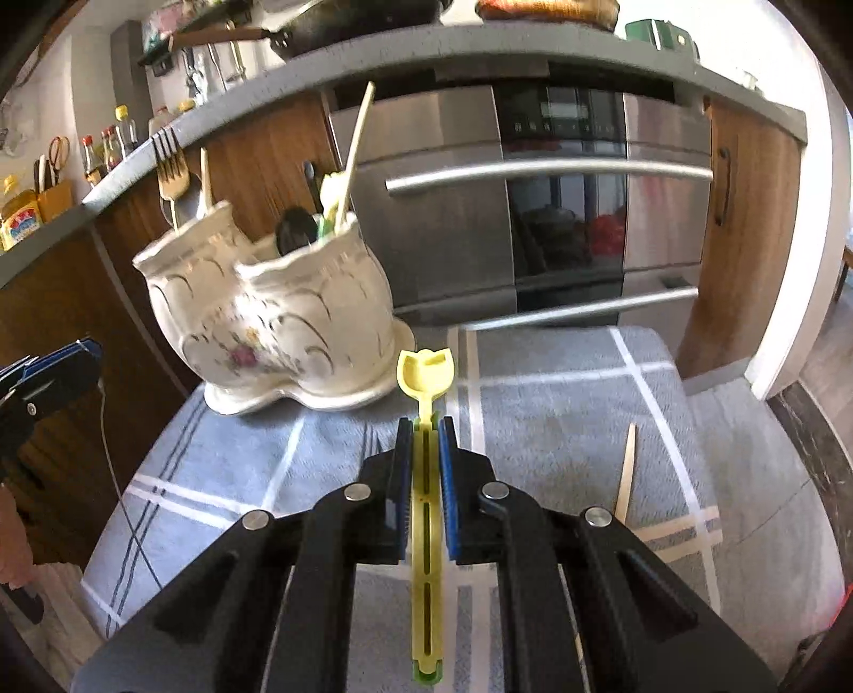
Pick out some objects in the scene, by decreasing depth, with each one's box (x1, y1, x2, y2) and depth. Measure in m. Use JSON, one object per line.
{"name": "stainless steel oven", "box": [352, 80, 713, 352], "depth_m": 0.393}
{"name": "black spoon", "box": [275, 206, 318, 256], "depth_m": 0.198}
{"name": "wooden chopstick", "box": [614, 423, 637, 525], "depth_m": 0.138}

